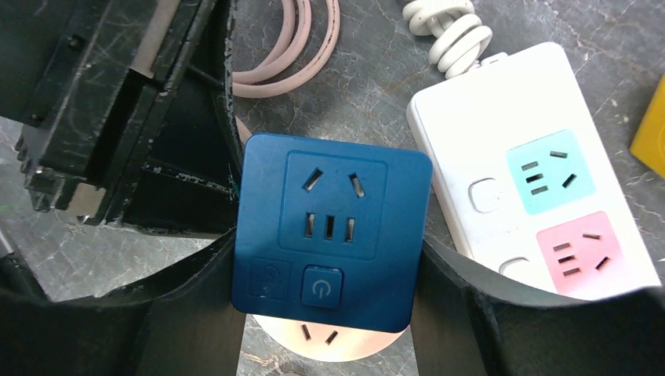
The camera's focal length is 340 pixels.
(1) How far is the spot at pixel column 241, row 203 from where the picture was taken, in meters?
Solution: Maybe 0.105 meters.
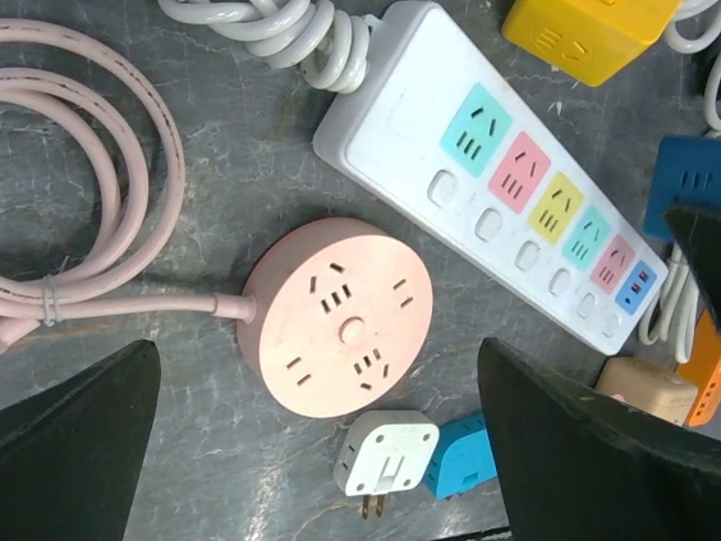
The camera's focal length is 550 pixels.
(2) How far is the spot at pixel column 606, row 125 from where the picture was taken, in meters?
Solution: Maybe 0.369 meters.
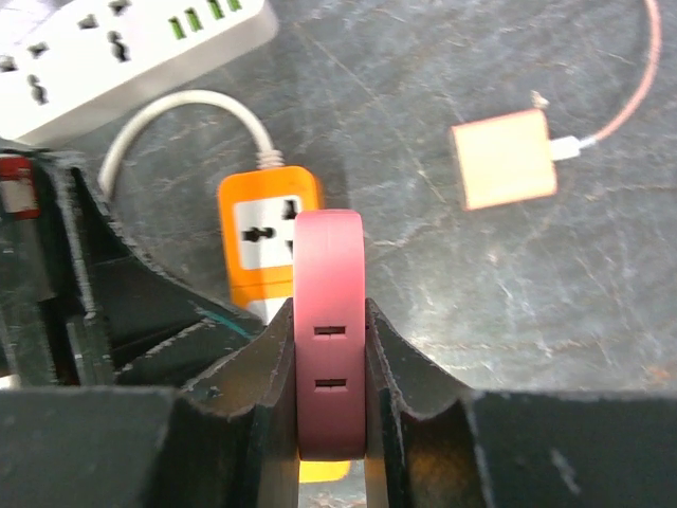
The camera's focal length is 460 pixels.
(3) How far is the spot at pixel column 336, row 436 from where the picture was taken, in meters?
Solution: Maybe 0.106 meters.
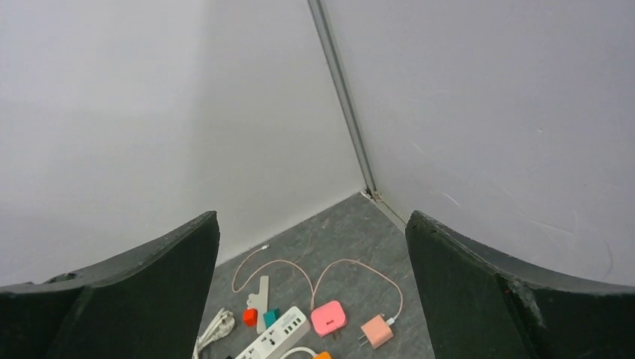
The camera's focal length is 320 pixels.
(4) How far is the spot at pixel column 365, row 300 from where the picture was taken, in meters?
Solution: Maybe 0.660 meters.
